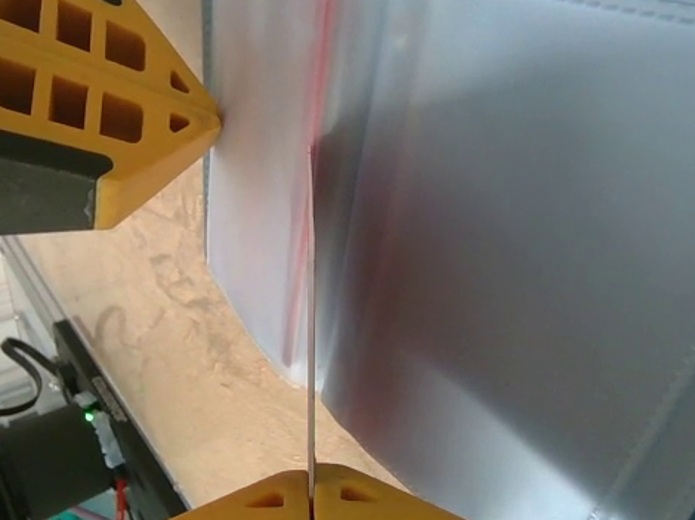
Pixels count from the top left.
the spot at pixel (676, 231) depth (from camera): 8.2 cm.
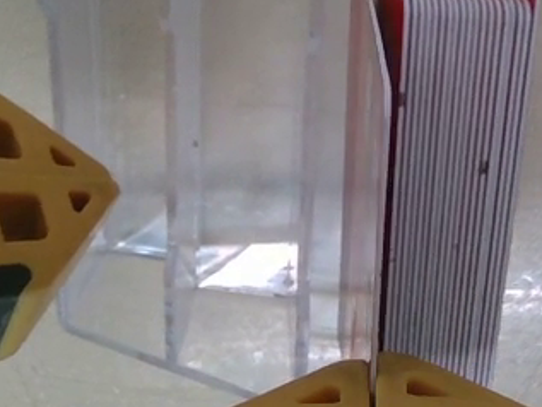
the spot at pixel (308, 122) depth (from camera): 18.4 cm.
